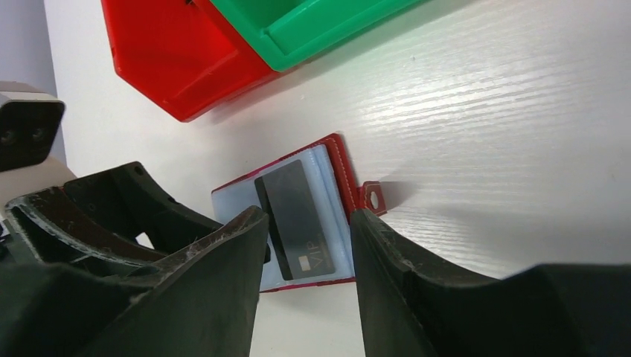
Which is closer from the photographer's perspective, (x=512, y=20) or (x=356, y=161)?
(x=512, y=20)

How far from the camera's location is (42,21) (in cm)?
58.2

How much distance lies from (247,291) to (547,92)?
16.6 centimetres

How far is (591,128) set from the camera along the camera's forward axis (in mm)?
147

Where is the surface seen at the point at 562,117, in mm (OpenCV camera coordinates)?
(120, -29, 153)

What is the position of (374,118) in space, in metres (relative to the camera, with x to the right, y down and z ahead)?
(0.041, -0.039, 0.212)

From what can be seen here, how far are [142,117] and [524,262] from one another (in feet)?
1.35

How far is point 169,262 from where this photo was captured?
0.08 meters

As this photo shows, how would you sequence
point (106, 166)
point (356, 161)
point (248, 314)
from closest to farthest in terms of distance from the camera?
point (248, 314)
point (356, 161)
point (106, 166)

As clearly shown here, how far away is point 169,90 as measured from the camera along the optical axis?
0.899 feet

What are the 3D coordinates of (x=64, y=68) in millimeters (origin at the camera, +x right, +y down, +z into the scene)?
(-419, -184, 535)

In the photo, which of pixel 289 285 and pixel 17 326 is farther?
pixel 289 285

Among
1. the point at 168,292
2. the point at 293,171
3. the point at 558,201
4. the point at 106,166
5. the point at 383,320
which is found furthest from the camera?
the point at 106,166

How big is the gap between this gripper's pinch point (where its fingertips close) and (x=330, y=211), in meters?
0.08

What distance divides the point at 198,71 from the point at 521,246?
0.938 feet

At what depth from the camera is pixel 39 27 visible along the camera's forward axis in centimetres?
57.8

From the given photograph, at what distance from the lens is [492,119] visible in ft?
0.56

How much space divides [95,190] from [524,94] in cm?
25.5

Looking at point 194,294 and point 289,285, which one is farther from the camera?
point 289,285

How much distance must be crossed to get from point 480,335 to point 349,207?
0.582ft

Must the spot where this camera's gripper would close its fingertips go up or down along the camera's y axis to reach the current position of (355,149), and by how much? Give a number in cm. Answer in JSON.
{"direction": "up", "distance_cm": 3.8}

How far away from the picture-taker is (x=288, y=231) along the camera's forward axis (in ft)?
0.83

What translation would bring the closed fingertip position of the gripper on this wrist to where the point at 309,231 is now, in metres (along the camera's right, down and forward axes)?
(0.000, 0.023, 0.092)

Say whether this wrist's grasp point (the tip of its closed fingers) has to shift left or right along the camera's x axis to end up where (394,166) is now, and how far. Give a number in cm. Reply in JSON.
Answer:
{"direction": "right", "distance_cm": 5.5}

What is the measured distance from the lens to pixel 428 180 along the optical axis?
7.63 inches

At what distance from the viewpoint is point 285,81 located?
0.25 metres

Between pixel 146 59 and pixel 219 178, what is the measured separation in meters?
0.12
